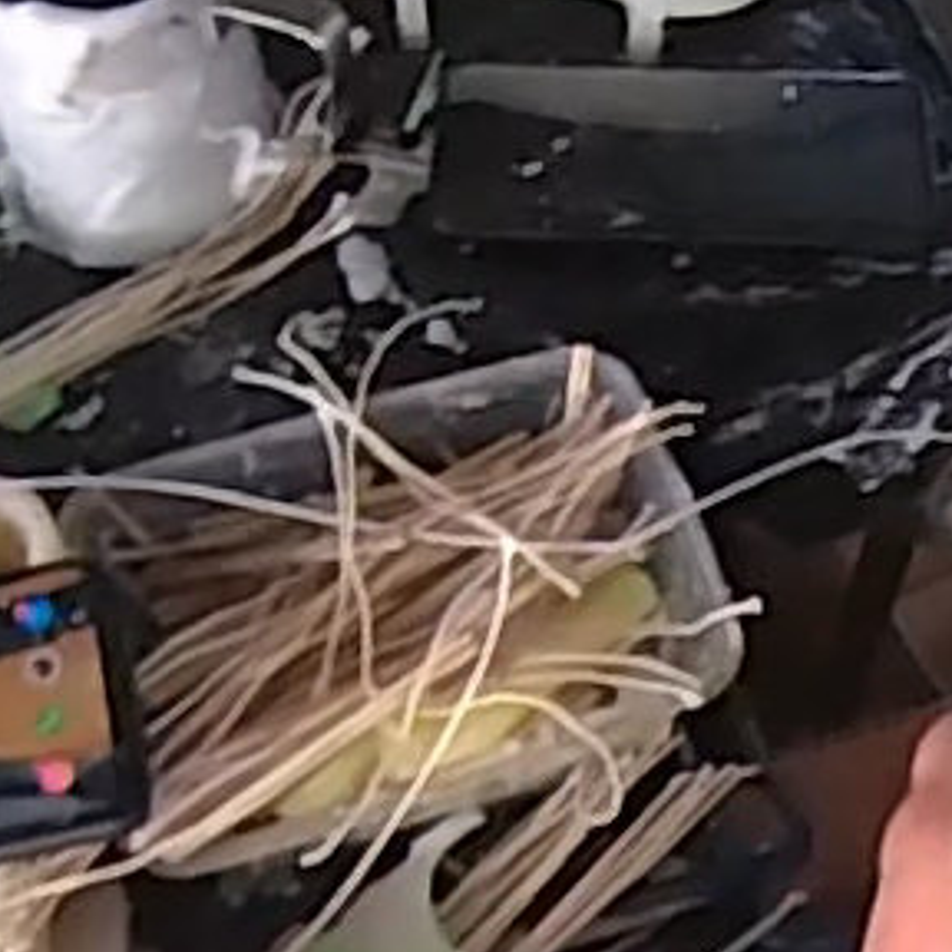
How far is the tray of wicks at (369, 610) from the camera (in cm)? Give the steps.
Edge pixels: (146, 730), (756, 605)
Actual span ≈ 16.8 cm
Span in pixels = √((756 − 146)² + (730 − 605)²) = 623 px
Focal length ≈ 1930 px
Distance = focal length × actual span ÷ span in pixels = 1930 × 16.8 ÷ 623 = 52.0 cm
